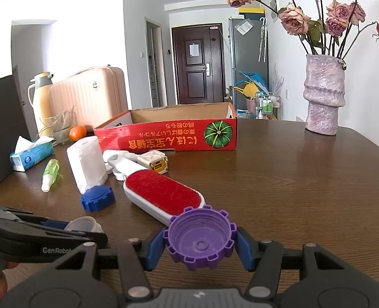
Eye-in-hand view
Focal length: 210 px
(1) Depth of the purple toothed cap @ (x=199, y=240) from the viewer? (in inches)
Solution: 5.2
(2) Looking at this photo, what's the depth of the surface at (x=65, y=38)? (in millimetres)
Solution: 2670
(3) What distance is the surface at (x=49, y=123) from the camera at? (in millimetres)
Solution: 736
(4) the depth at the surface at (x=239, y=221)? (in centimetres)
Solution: 23.3
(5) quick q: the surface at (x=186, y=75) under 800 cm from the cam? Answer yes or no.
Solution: Yes
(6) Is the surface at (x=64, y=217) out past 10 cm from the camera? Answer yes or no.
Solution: Yes
